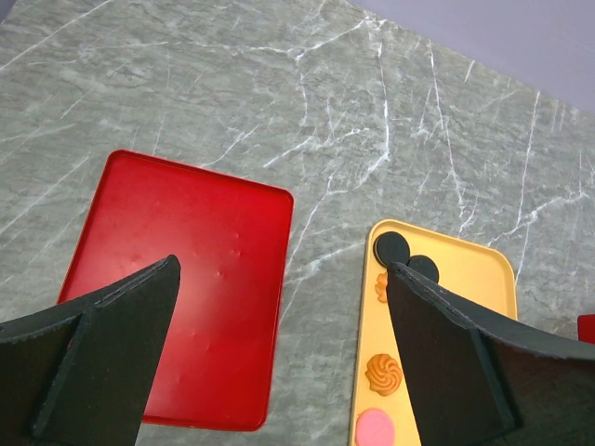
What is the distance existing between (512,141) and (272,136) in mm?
414

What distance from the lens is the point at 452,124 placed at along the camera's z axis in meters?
0.56

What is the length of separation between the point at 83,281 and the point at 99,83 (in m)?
0.22

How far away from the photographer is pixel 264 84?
0.47 metres

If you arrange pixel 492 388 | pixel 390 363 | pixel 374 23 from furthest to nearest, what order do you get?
pixel 374 23 → pixel 390 363 → pixel 492 388

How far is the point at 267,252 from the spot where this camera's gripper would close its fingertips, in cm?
24.9

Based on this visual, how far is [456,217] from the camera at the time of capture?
502 mm

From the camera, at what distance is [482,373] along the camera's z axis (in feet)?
0.24

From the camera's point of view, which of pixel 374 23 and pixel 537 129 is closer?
pixel 374 23

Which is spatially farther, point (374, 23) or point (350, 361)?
point (374, 23)

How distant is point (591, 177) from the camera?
636 mm

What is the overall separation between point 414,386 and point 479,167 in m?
0.52

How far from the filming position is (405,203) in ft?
1.58

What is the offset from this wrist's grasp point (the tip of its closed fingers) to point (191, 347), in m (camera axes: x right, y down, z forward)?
(-0.093, 0.097, 0.194)

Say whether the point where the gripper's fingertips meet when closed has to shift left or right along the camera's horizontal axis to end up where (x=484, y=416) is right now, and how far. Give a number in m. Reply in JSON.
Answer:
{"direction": "right", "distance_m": 0.044}

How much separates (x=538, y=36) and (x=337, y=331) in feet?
1.90

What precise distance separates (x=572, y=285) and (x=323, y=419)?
43.3 cm

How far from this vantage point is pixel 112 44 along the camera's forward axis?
41.9 centimetres

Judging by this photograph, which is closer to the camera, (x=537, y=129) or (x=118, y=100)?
(x=118, y=100)

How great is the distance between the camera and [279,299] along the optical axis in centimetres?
38.4

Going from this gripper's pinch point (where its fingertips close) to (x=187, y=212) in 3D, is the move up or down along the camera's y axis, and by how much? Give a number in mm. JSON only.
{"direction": "up", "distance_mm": 31}

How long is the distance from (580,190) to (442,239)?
33.6 cm

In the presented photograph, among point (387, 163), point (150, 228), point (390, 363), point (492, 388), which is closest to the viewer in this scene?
point (492, 388)

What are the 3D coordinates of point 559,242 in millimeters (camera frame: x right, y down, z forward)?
(405, 27, 554)

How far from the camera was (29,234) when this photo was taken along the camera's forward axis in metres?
0.33

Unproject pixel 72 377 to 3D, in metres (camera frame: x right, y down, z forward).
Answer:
(-0.049, 0.034, 0.079)

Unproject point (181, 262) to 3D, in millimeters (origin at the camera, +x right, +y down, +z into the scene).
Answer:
(-115, 37, 365)
